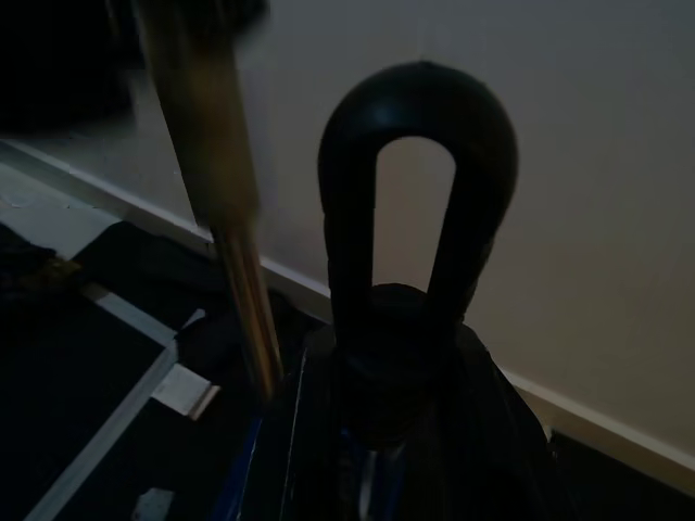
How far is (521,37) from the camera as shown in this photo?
0.33m

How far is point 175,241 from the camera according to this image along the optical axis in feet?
2.76

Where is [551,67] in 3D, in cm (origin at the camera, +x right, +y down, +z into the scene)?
(16.0, -14.6, 33.6)

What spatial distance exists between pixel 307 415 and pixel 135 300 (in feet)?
2.67

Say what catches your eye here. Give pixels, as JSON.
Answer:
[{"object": "dustpan", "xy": [418, 164]}, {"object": "broom handle", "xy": [235, 251]}]

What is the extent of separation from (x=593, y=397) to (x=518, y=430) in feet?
2.14

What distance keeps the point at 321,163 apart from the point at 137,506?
2.309 feet

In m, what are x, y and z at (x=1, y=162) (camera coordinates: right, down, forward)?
(-0.743, -0.202, 0.942)

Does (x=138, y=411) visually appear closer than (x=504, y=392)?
No

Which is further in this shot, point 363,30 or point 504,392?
point 363,30

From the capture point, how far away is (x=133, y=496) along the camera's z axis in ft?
1.99

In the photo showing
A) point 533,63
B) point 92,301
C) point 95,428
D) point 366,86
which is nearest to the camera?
point 366,86

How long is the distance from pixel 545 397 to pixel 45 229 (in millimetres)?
958

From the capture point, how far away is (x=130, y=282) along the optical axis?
0.81 meters

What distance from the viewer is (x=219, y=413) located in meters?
0.68

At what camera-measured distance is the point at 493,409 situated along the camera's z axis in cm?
7.0

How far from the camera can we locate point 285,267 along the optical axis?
29.62 inches

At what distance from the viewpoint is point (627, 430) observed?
626 millimetres
